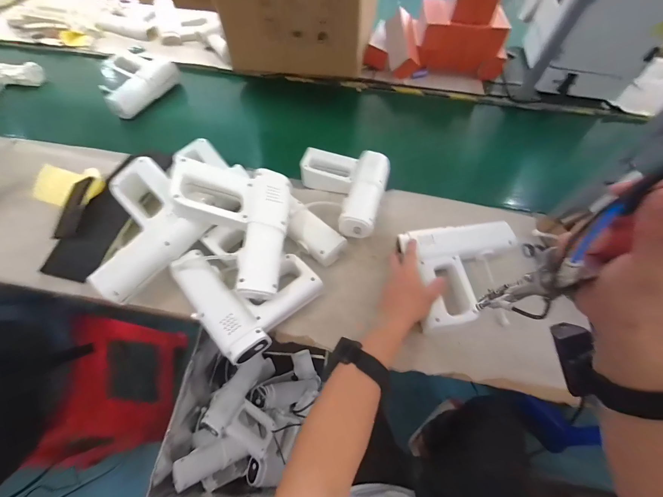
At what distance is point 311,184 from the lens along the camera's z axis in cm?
63.1

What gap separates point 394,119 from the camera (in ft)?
3.49

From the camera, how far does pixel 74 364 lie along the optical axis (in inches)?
27.21

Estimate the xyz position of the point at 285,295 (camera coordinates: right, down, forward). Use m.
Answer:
(-0.076, 0.076, 0.465)

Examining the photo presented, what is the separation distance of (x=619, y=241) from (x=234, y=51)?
2.997 feet

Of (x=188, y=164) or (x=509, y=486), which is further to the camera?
(x=509, y=486)

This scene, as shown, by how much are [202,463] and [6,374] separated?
0.45m

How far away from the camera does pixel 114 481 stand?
0.91 meters

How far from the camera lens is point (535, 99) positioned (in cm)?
80.8

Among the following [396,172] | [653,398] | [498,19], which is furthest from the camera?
[396,172]

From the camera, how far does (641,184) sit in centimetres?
16.5

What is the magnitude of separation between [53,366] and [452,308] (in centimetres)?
86.4

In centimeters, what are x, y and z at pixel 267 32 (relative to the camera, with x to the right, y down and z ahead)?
(-16.4, -55.7, 73.3)

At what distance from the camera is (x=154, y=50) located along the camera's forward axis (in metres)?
0.93

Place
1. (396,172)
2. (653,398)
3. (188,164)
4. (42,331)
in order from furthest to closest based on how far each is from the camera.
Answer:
(396,172)
(42,331)
(188,164)
(653,398)

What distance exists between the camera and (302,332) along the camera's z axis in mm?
481

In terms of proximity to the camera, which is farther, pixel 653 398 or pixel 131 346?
pixel 131 346

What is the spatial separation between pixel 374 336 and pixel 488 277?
9.30 inches

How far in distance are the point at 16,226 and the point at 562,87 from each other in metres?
1.40

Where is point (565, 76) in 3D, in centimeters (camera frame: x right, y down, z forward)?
(61.9, -45.5, 75.3)

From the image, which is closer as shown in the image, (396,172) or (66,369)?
(66,369)

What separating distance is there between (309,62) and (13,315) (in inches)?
34.89

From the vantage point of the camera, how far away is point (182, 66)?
0.83 meters
